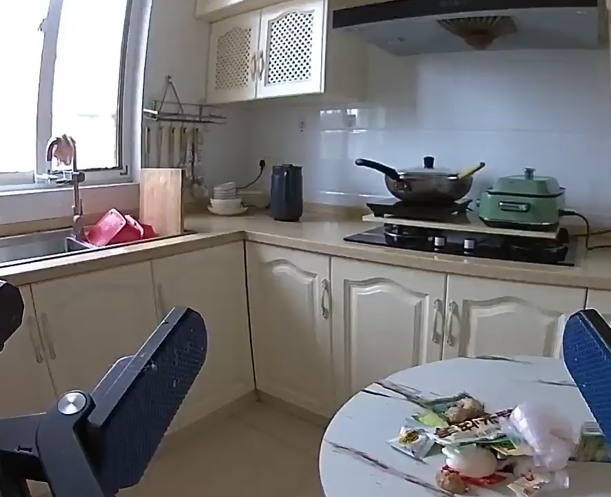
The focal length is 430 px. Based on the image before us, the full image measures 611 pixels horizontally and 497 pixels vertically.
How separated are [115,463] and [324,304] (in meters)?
1.366

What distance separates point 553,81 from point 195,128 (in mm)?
1603

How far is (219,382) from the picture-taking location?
1557 millimetres

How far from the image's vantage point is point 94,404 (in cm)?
9.1

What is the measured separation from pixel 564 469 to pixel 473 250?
867 millimetres

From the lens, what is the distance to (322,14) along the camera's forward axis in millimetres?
1520

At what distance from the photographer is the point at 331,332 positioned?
1443 millimetres

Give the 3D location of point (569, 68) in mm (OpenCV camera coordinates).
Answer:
(970, -654, 1255)

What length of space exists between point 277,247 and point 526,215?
2.770 feet

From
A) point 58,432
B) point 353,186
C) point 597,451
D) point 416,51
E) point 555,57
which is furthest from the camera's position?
point 353,186

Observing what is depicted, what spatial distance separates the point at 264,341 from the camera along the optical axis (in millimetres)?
1647

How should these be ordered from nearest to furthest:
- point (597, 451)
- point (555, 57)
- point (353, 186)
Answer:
point (597, 451), point (555, 57), point (353, 186)

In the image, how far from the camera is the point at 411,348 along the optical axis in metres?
1.273

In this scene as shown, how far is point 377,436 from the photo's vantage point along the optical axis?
55.6 centimetres

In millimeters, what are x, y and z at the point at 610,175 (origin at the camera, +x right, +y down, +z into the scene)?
(1098, -238, 1241)

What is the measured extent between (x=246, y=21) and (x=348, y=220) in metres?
1.038

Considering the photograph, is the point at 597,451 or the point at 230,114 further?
the point at 230,114

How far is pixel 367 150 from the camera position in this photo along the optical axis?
6.023ft

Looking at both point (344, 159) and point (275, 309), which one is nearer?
point (275, 309)

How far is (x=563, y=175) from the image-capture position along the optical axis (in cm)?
135.5

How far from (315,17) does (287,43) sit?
171mm

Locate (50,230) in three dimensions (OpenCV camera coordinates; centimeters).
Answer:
(-95.7, -3.0, 138.5)

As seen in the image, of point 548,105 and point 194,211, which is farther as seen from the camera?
point 194,211
